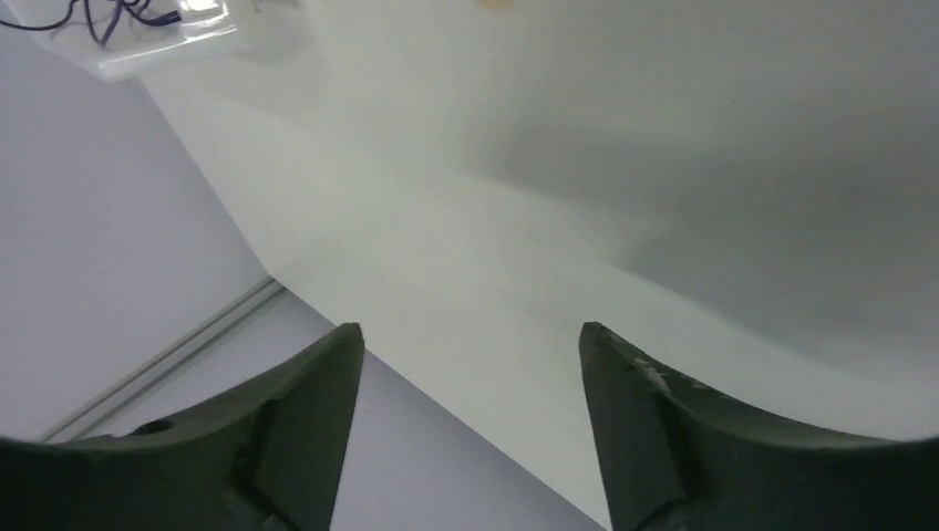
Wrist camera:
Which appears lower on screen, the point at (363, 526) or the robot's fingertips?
the point at (363, 526)
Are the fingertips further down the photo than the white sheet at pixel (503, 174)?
yes
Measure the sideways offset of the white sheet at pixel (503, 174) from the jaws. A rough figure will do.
12 mm to the right
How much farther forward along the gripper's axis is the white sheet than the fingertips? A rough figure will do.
61 mm
